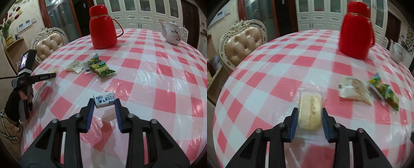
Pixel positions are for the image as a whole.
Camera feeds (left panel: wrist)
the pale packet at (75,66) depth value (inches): 10.4
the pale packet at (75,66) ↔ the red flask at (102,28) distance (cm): 20.8
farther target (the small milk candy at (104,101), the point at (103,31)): point at (103,31)
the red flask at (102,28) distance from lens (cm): 29.7
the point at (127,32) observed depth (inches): 22.0
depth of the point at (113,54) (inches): 11.8
